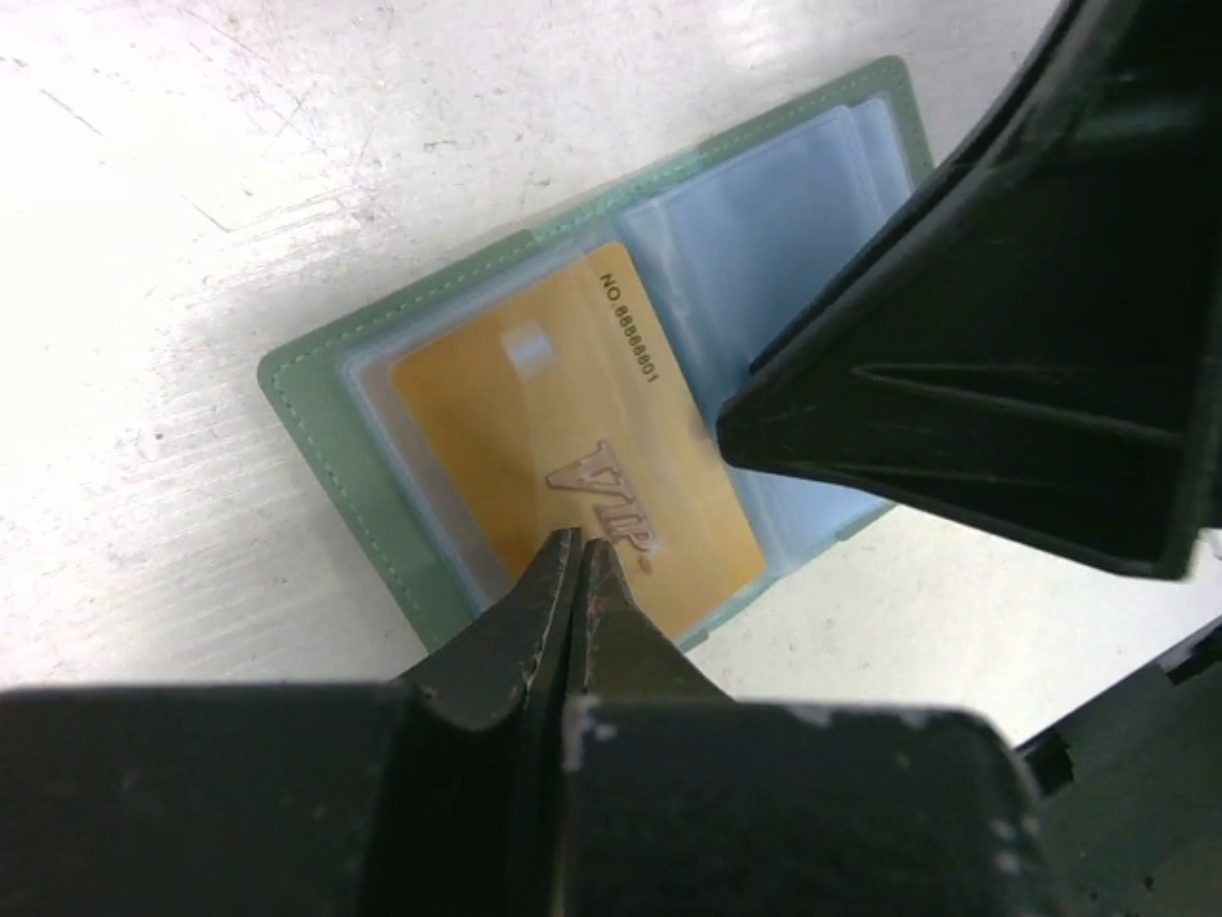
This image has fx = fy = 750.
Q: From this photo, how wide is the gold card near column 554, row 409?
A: 2.1 in
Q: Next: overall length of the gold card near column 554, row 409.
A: 3.3 in
